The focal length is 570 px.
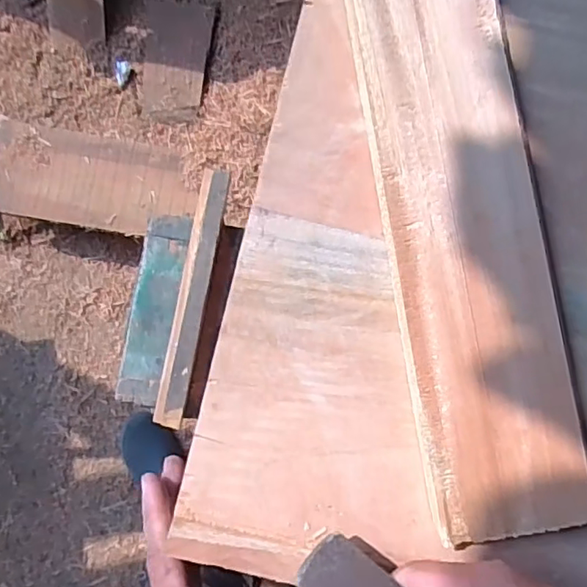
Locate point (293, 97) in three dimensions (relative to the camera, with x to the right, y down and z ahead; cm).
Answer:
(0.0, -11.6, 33.8)

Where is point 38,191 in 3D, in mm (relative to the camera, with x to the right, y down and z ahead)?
(-486, -195, 1078)

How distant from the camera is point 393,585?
0.915 feet

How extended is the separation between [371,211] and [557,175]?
0.384 feet

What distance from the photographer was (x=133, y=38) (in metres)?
1.24

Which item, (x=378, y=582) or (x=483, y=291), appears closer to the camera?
(x=378, y=582)

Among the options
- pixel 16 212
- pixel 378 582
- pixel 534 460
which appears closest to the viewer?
pixel 378 582

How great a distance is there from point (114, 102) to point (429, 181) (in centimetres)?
109.6

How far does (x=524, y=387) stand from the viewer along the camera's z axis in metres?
0.31

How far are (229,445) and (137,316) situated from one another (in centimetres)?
49.0

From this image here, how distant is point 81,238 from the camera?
3.999 feet

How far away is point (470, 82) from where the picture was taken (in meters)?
0.33

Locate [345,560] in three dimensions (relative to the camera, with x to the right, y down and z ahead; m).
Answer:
(0.026, 0.132, 0.281)

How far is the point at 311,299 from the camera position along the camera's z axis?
325mm

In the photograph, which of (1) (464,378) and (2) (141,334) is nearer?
(1) (464,378)

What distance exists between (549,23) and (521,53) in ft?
0.09

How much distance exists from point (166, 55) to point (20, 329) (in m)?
0.66

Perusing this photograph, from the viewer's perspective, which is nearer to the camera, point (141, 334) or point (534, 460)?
point (534, 460)

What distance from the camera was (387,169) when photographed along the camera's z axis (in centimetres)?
32.1

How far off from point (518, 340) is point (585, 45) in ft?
0.65

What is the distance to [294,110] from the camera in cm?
33.7

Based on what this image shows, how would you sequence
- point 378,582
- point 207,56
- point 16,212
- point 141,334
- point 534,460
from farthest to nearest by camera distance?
point 207,56
point 16,212
point 141,334
point 534,460
point 378,582

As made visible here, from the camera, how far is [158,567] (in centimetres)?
30.8
